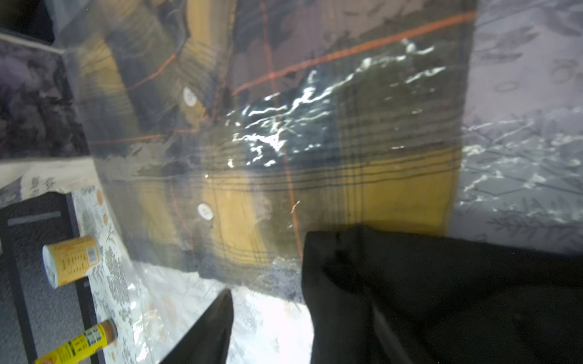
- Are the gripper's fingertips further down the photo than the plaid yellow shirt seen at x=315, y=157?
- Yes.
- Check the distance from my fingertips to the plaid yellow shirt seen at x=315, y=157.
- Around 6.3 cm.
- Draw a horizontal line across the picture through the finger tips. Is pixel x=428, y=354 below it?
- Yes.
